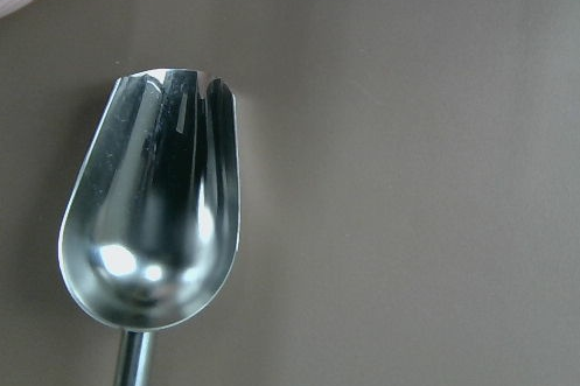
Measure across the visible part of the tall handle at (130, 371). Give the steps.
True size ≈ 1.7 cm
Opposite edges: (117, 369), (149, 374)
Size in pixels = √((149 − 117)² + (374 − 369)²) = 32 px
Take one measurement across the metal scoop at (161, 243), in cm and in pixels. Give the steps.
True size ≈ 9.5 cm
Opposite edges: (67, 210), (230, 267)
Size in pixels = √((230 − 67)² + (267 − 210)²) = 173 px
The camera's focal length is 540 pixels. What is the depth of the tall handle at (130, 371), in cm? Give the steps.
Depth = focal length × true size / size in pixels = 540 × 1.7 / 32 = 28.7 cm
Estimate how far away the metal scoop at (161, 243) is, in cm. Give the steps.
Depth = focal length × true size / size in pixels = 540 × 9.5 / 173 = 29.7 cm
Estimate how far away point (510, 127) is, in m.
0.327
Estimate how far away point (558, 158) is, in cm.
32.7
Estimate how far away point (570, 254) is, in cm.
32.7
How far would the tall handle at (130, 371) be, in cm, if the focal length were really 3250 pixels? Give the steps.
Depth = focal length × true size / size in pixels = 3250 × 1.7 / 32 = 172.7 cm
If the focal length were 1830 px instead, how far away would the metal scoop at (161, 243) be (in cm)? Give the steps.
Depth = focal length × true size / size in pixels = 1830 × 9.5 / 173 = 100.5 cm
